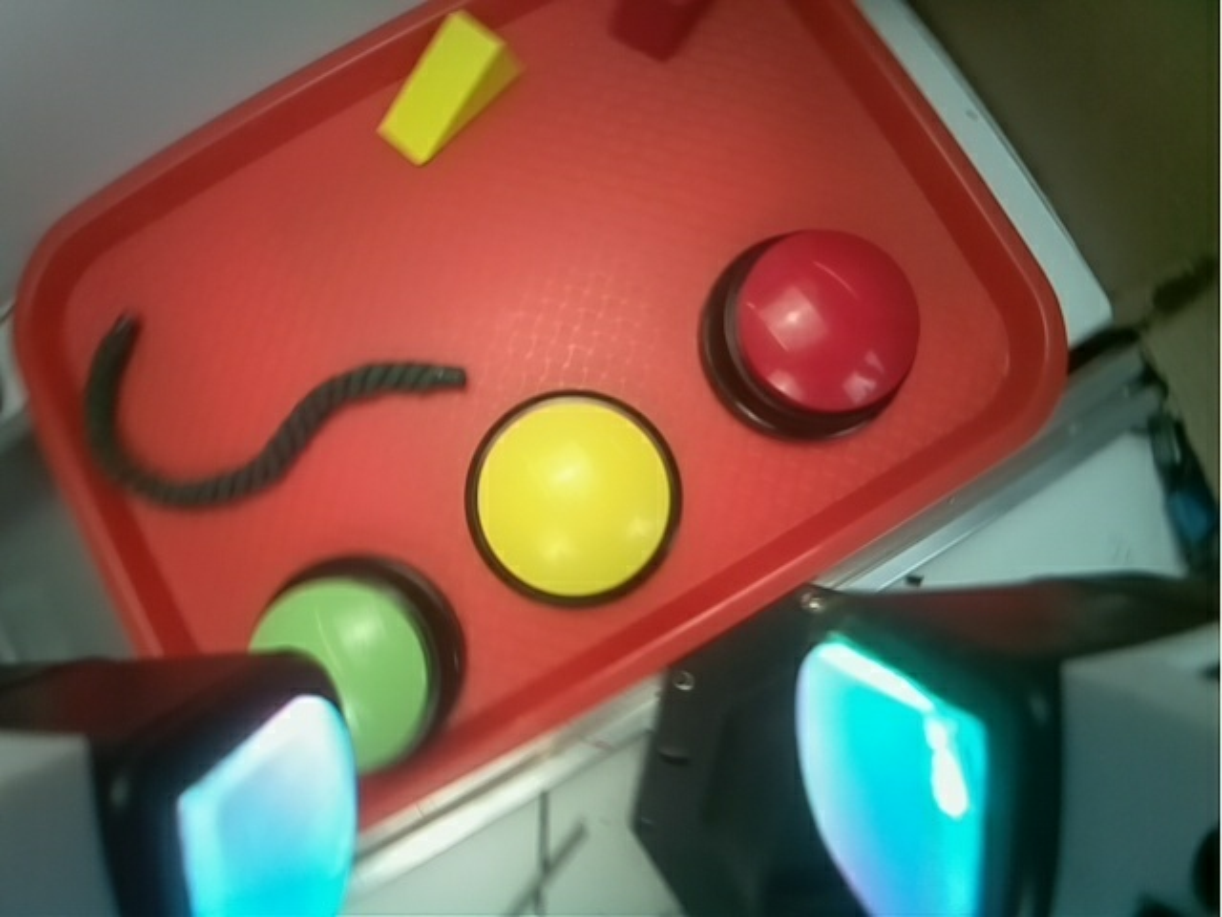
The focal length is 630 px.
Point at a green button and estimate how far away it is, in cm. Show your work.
Pixel: (354, 625)
Endpoints: (295, 587), (423, 729)
Size in pixels = √((423 - 295)² + (729 - 587)²) = 191 px
Physical size ≈ 7.0 cm
Depth = focal length × physical size / size in pixels = 630 × 7.0 / 191 = 23.1 cm
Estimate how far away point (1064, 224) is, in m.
0.29
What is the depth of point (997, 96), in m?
0.28
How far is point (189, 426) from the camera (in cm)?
26.9
